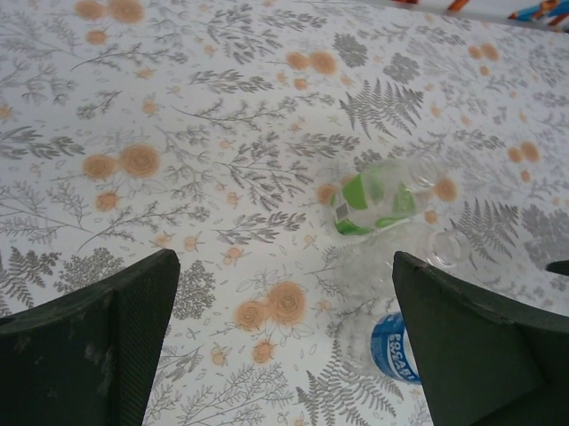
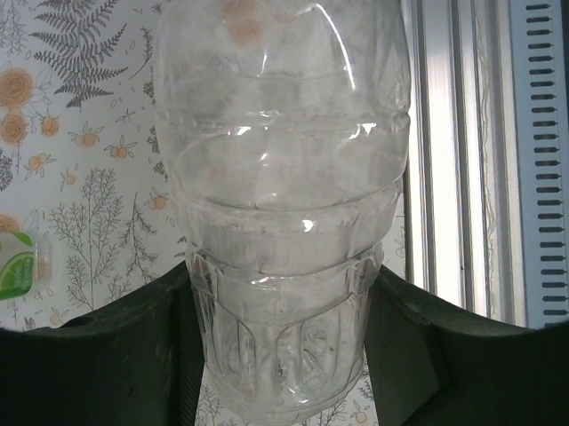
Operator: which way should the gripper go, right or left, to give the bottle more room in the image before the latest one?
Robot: Left.
